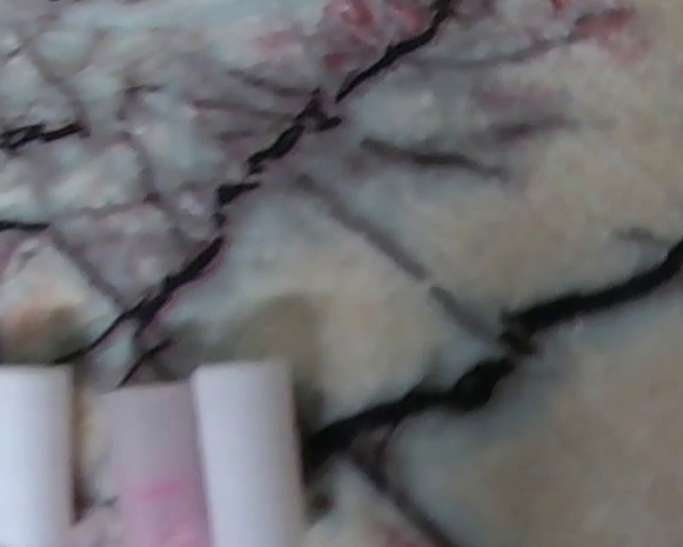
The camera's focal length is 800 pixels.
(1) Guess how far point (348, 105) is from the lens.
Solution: 131 millimetres
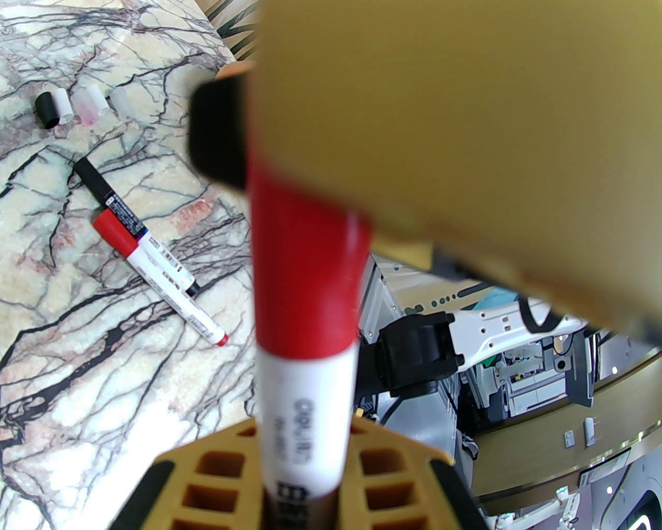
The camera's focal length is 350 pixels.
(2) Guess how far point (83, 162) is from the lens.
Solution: 217 millimetres
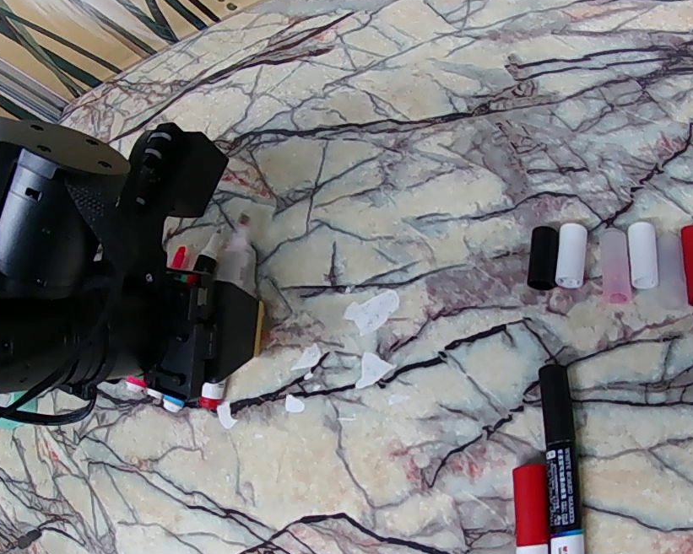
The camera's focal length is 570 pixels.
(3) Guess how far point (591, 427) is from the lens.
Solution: 246 millimetres
